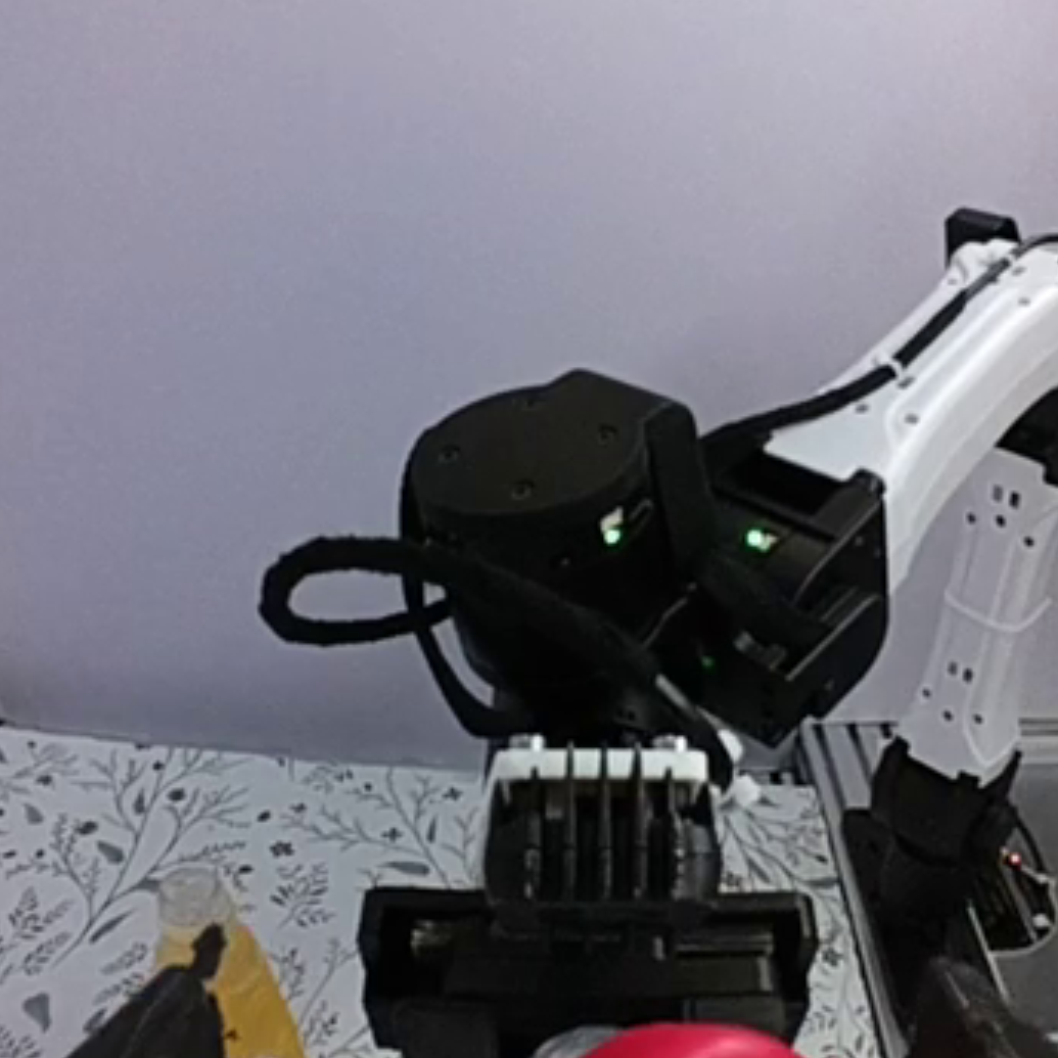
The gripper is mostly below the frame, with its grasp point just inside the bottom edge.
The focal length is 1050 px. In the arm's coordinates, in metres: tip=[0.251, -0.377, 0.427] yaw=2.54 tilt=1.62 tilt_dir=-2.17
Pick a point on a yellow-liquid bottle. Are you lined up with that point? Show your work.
Yellow-liquid bottle: pixel (249, 1047)
Spot straight below the gripper: below the image
Error right in the image ≈ -0.120 m
Error up in the image ≈ 0.196 m
Image right, in the arm's axes = (cos(yaw), sin(yaw)) = (cos(2.54), sin(2.54)) = (-0.824, 0.566)
Image up, in the arm's axes = (-sin(yaw), cos(yaw)) = (-0.566, -0.824)
Move = error right · image right + error up · image up = -0.120 · (-0.824, 0.566) + 0.196 · (-0.566, -0.824) = (-0.012, -0.229) m
New position = tip + move = (0.251, -0.377) + (-0.012, -0.229) = (0.239, -0.606) m
Length of the move = √((-0.012)² + (-0.229)²) = 0.229 m
Lined up (within 0.02 m)? 0.229 ≥ 0.02, so no
